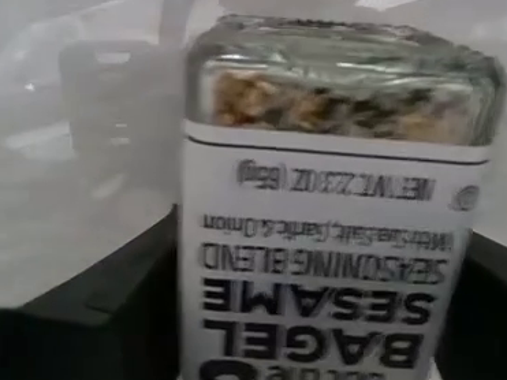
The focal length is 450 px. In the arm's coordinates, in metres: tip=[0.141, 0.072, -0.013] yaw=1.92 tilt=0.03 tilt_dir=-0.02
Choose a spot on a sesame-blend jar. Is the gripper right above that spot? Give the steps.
Sesame-blend jar: pixel (336, 198)
Going straight down, the gripper lands at: (304, 221)
Gap right in the image ≈ 0.001 m
Gap up in the image ≈ 0.025 m
Image right, in the arm's axes = (cos(yaw), sin(yaw)) = (cos(1.92), sin(1.92)) = (-0.342, 0.940)
Image up, in the arm's axes = (-sin(yaw), cos(yaw)) = (-0.940, -0.342)
Move = gap right × image right + gap up × image up = 0.001 × (-0.342, 0.940) + 0.025 × (-0.940, -0.342) = (-0.024, -0.008) m
Target = tip + move = (0.141, 0.072) + (-0.024, -0.008) = (0.117, 0.064) m
Length of the move = √((-0.024)² + (-0.008)²) = 0.025 m
Lined up (within 0.02 m)? 0.025 ≥ 0.02, so no
